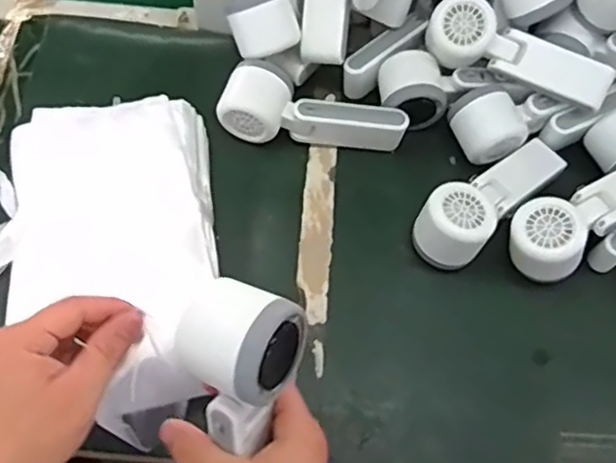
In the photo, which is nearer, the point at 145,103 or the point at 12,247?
the point at 12,247

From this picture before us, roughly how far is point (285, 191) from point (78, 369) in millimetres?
269

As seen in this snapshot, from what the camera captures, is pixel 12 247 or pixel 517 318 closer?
pixel 12 247

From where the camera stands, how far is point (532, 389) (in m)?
0.502

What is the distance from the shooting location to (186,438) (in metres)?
0.371

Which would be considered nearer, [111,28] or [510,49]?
[510,49]

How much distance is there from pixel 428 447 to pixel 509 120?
28.4 cm

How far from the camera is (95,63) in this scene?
0.611m

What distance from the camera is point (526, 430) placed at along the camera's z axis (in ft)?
1.590

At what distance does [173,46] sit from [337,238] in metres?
0.257

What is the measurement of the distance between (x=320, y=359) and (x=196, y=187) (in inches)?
6.82

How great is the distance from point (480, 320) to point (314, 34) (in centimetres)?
29.3

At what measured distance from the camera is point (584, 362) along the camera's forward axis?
517 millimetres

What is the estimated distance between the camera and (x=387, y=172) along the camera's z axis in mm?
591

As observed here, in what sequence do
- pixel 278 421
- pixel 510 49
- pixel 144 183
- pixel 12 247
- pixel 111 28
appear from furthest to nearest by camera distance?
pixel 111 28
pixel 510 49
pixel 144 183
pixel 12 247
pixel 278 421

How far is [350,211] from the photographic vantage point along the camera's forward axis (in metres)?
0.570

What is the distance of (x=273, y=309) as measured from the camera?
0.327 metres

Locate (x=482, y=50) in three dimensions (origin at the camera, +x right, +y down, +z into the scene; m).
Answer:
(0.155, -0.161, 0.560)

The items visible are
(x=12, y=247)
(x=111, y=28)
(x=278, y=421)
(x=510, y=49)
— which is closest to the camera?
(x=278, y=421)

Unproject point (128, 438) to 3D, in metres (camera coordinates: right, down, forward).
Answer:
(-0.117, 0.134, 0.409)

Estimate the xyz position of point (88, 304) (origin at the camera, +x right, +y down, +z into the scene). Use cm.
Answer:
(-12.5, 4.1, 35.9)

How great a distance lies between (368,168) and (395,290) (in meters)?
0.120

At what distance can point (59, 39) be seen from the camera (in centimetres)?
61.5
